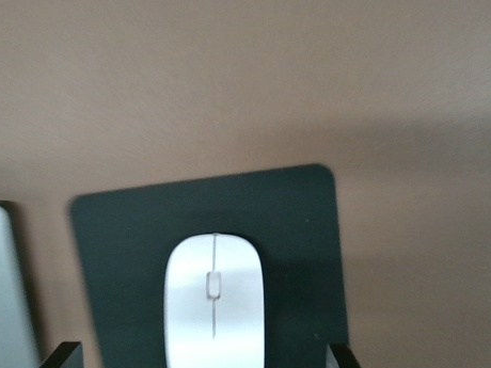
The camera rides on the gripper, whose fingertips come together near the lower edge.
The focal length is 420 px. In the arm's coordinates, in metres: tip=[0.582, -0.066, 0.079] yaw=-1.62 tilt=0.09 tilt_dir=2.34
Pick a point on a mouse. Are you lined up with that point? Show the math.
Mouse: pixel (214, 310)
Spot straight below the gripper: (220, 297)
Offset right in the picture ≈ -0.005 m
Offset up in the picture ≈ -0.008 m
Picture right, in the arm's axes = (cos(yaw), sin(yaw)) = (cos(-1.62), sin(-1.62)) = (-0.049, -0.999)
Picture up, in the arm's axes = (-sin(yaw), cos(yaw)) = (0.999, -0.049)
Move = offset right × picture right + offset up × picture up = -0.005 × (-0.049, -0.999) + (-0.008) × (0.999, -0.049) = (-0.008, 0.005) m
Target = tip + move = (0.582, -0.066) + (-0.008, 0.005) = (0.574, -0.061) m
Distance to move = √((-0.008)² + 0.005²) = 0.009 m
Lined up (within 0.02 m)? 0.009 < 0.02, so yes
